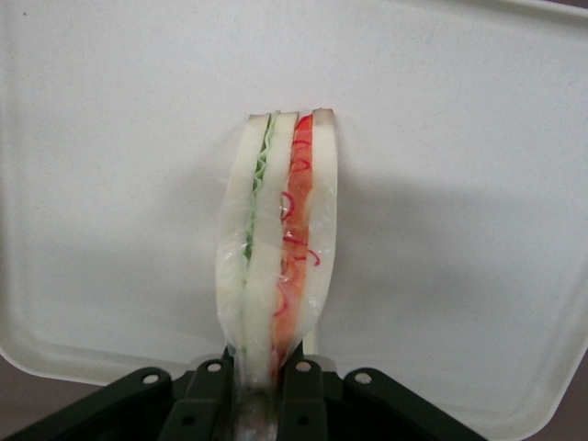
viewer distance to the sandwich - 13.4 centimetres
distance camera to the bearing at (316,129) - can't see any bearing
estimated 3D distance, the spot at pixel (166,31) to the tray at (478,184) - 19.1 centimetres
